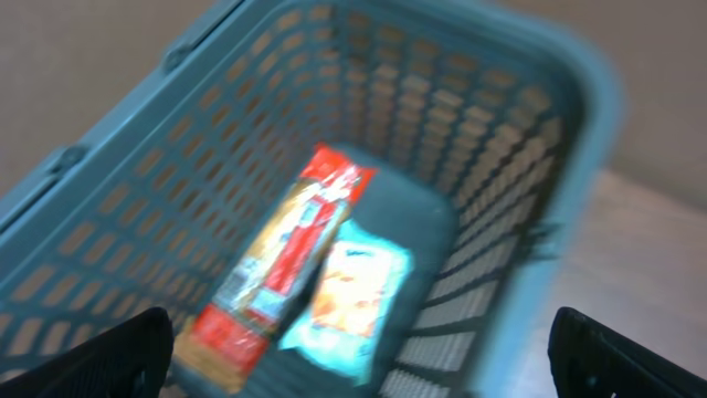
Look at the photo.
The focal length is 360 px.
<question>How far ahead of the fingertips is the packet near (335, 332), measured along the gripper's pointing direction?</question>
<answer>Still 15.3 cm.</answer>
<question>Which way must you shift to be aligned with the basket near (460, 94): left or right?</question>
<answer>Looks like right.</answer>
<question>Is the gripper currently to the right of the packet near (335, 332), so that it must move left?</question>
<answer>Yes.</answer>
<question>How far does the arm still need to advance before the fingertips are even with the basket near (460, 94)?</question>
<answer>The basket near (460, 94): 27.3 cm.</answer>
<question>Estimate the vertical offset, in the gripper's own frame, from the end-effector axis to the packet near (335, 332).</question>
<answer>It's 16.2 cm down in the gripper's frame.</answer>
